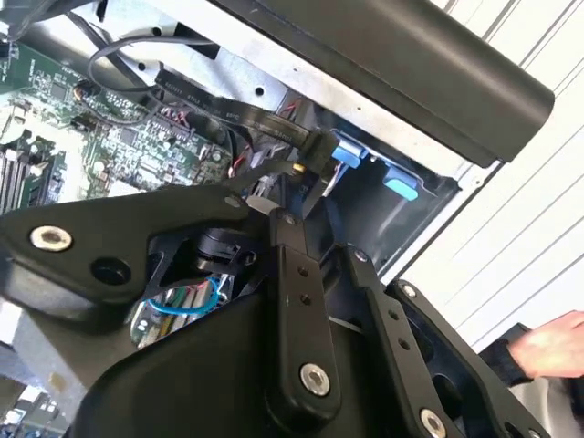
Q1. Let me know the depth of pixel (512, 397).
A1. It's 8.9 centimetres away.

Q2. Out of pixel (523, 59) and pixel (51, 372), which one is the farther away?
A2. Looks like pixel (523, 59).

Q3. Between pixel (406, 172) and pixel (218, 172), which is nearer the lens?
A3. Pixel (406, 172), by the look of it.

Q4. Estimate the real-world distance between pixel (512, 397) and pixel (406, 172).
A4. Looks like 10.1 centimetres.

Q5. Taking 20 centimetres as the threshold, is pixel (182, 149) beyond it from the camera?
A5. Yes

